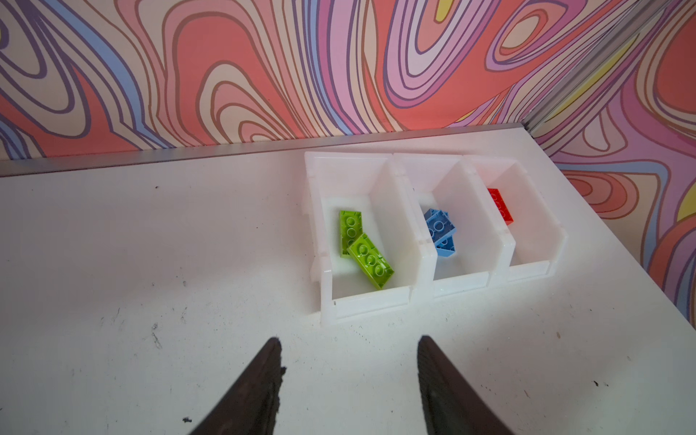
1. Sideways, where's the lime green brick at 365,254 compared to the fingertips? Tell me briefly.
For the lime green brick at 365,254: 2.3 cm right.
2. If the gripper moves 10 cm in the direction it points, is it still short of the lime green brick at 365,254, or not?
Yes.
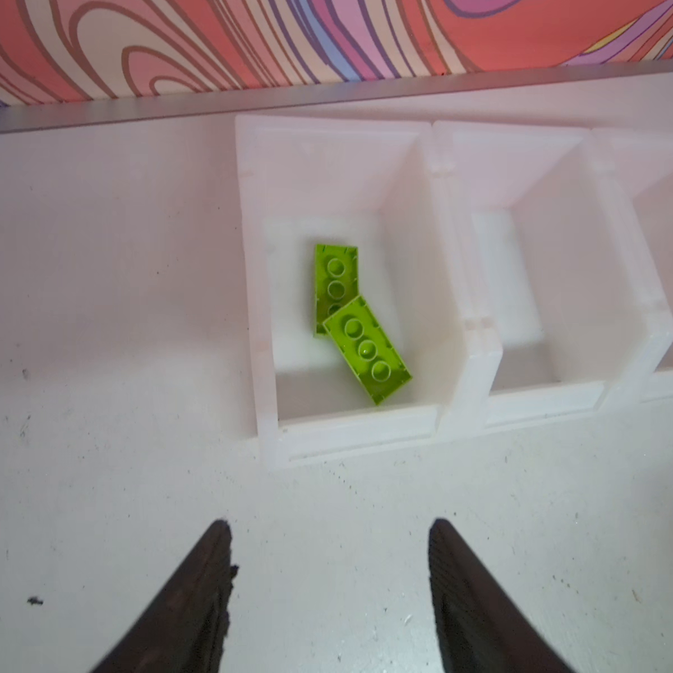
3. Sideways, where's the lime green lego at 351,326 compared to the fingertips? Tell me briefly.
For the lime green lego at 351,326: 1.7 cm right.
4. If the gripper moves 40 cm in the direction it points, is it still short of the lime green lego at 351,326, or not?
No.
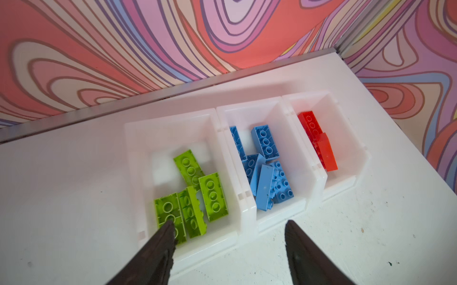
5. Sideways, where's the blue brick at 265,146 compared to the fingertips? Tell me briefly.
For the blue brick at 265,146: 7.1 cm right.
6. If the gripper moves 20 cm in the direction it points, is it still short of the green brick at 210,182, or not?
No.
